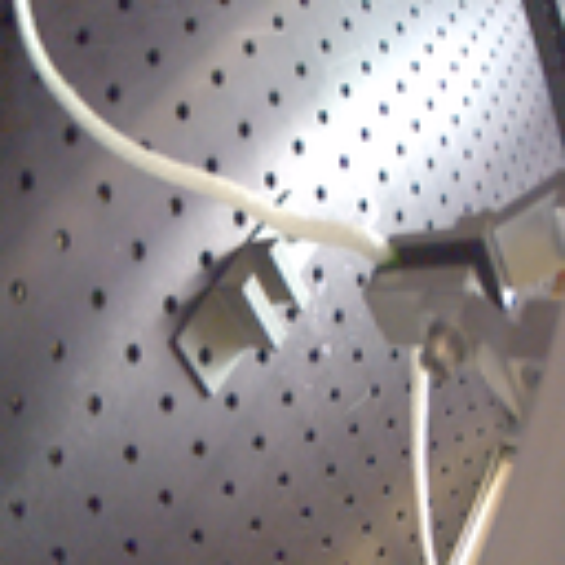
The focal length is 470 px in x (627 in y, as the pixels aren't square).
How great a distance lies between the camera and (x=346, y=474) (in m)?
0.276

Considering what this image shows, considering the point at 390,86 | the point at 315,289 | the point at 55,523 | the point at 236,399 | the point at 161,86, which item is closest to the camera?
the point at 55,523

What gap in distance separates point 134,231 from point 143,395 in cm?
5.5

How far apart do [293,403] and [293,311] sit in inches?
1.50

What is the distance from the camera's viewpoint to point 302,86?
0.828 feet

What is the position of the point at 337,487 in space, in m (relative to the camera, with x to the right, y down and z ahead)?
(0.031, 0.092, 0.271)

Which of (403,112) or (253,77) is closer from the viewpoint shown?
(253,77)

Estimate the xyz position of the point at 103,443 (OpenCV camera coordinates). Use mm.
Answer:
(-81, 52, 189)

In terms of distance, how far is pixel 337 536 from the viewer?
0.272 meters

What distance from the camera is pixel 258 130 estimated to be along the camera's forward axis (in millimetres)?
235

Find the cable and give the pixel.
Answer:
[200,187]

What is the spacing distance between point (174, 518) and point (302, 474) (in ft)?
0.256

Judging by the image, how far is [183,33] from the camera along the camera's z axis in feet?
0.686

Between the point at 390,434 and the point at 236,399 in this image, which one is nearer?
the point at 236,399

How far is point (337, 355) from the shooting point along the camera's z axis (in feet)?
0.884

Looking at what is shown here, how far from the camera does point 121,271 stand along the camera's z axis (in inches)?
7.66

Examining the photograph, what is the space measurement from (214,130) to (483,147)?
0.840 feet

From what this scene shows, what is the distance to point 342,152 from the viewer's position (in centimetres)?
27.0
